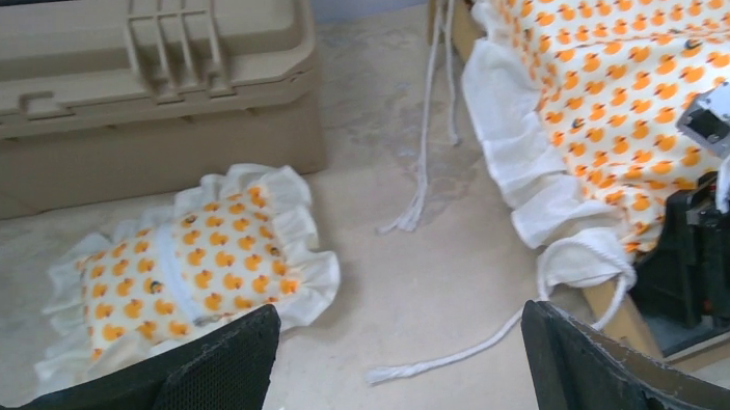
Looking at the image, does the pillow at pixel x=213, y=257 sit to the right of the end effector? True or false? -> False
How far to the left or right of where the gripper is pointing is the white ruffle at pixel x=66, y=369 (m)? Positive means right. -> -0.301
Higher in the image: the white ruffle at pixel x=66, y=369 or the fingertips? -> The fingertips
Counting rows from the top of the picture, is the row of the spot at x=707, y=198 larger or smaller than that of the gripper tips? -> Smaller
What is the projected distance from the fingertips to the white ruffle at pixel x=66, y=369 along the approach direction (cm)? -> 8.4
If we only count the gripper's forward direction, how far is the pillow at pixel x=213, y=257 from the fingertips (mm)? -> 170
